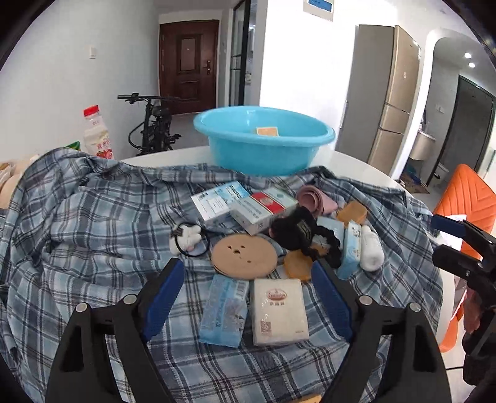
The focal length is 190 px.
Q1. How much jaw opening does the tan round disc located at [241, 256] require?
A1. ~80 mm.

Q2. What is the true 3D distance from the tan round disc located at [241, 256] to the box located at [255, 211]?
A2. ~64 mm.

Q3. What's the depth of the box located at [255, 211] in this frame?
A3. ~255 mm.

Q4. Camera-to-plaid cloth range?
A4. ~207 mm.

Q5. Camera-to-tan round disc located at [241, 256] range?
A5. ~224 mm.

